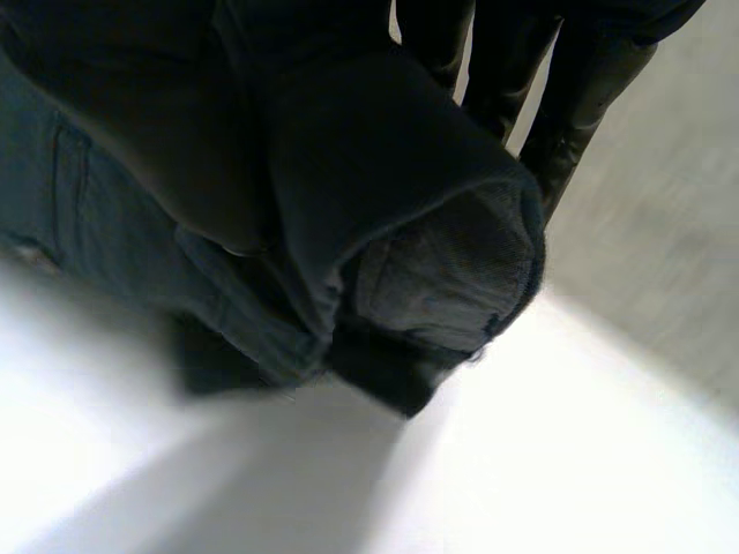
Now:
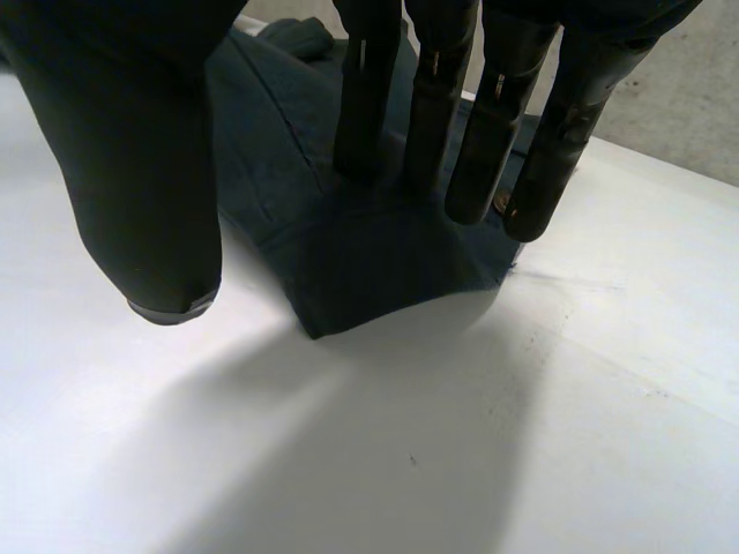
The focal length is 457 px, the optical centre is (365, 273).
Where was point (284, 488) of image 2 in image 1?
out of view
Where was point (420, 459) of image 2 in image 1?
out of view
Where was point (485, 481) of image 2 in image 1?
out of view
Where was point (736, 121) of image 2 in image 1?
[590, 281]
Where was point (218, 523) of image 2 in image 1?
out of view
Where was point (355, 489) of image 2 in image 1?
out of view
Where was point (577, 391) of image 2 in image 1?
out of view
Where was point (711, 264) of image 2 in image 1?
[508, 430]
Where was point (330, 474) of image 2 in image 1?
out of view
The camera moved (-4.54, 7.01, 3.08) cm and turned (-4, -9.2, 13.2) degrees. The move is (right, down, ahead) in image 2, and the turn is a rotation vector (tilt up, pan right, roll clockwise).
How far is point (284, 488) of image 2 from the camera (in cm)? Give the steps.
In image 1: out of view, so can't triangulate
Depth ≈ 11.4 cm
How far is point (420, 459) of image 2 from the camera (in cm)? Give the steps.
In image 1: out of view, so can't triangulate
Depth ≈ 12.9 cm
